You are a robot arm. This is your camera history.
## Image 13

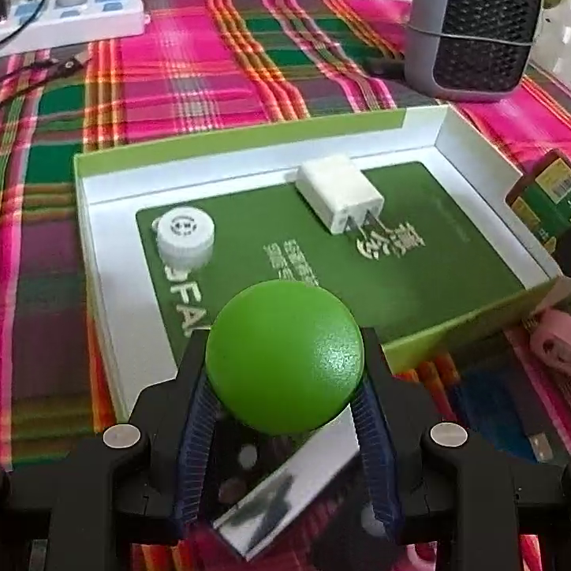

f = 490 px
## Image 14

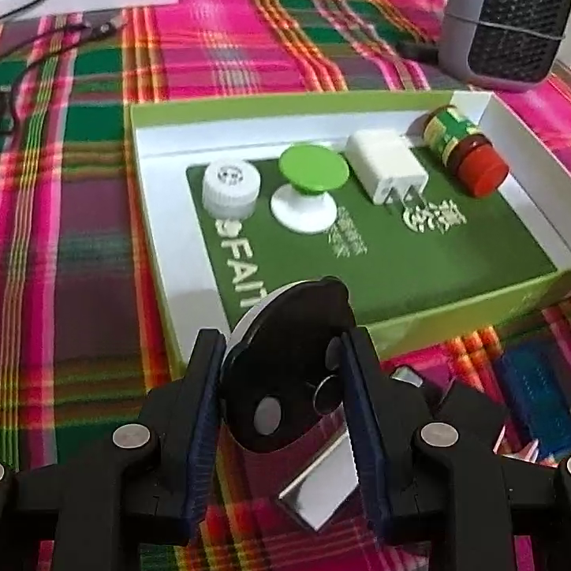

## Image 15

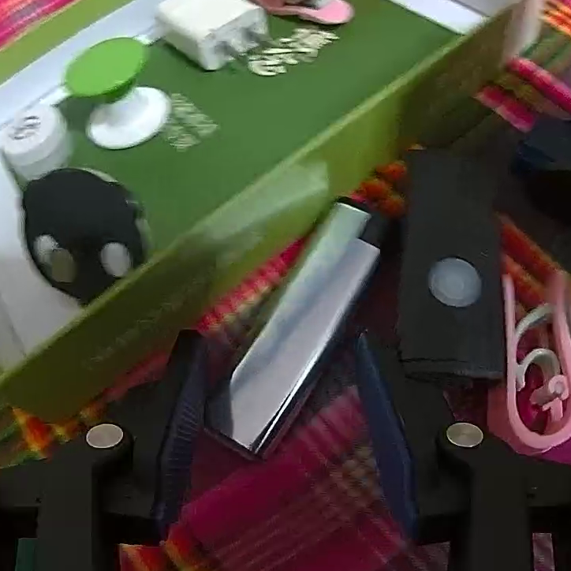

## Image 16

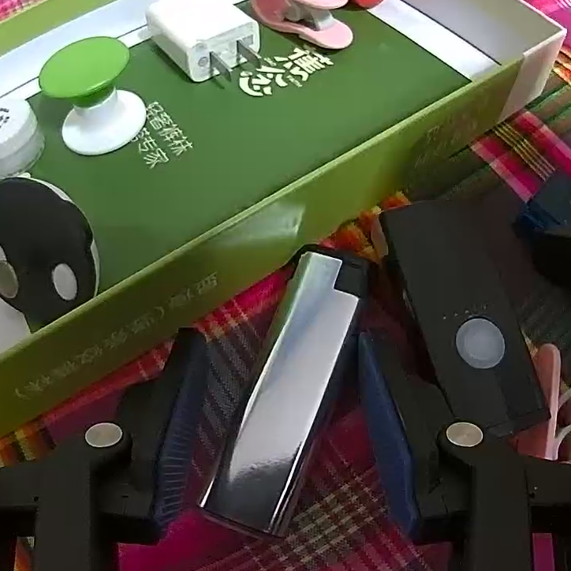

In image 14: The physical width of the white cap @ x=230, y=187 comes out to 2.7 centimetres.
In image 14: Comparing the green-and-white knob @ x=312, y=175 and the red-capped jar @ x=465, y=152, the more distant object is the red-capped jar.
